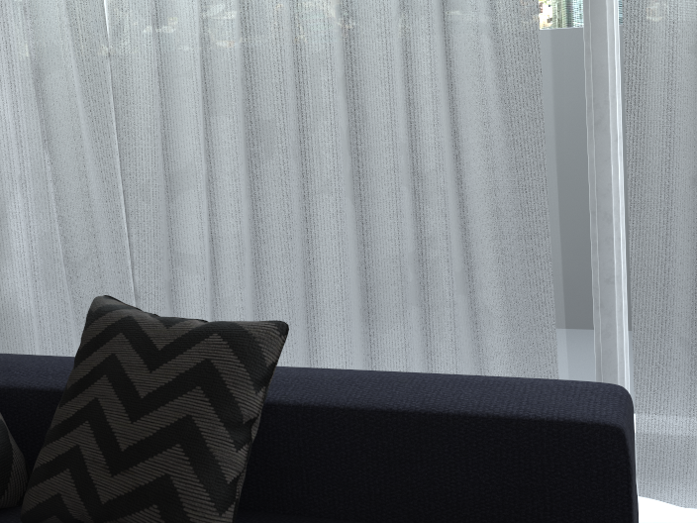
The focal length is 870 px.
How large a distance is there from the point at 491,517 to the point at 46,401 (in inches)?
34.0

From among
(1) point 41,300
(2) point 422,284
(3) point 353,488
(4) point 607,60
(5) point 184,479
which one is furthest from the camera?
(1) point 41,300

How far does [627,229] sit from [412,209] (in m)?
0.53

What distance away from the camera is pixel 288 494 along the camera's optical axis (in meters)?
1.63

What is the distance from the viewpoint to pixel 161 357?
1.57m

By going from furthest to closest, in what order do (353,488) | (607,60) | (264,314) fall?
1. (264,314)
2. (607,60)
3. (353,488)

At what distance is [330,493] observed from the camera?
160cm

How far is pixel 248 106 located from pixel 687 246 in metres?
1.07

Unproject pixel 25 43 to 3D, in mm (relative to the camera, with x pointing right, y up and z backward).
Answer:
(-869, 587, -2357)

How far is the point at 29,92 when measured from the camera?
94.0 inches

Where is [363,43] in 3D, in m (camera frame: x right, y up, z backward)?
(0.03, 0.51, -2.02)

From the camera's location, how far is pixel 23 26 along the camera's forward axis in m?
2.35

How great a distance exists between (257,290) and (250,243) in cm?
12

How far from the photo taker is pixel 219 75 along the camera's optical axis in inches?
86.2

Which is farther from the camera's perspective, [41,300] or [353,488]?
[41,300]

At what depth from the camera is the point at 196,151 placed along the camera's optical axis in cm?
228

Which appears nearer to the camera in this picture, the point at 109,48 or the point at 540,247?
the point at 540,247

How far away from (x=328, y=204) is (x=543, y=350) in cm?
63

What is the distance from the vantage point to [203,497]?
1.45 m

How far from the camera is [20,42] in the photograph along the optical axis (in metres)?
2.35

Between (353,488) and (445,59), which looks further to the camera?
(445,59)

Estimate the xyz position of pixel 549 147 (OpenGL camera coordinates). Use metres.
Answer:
(0.48, 0.27, -2.06)

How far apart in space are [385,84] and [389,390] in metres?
0.82
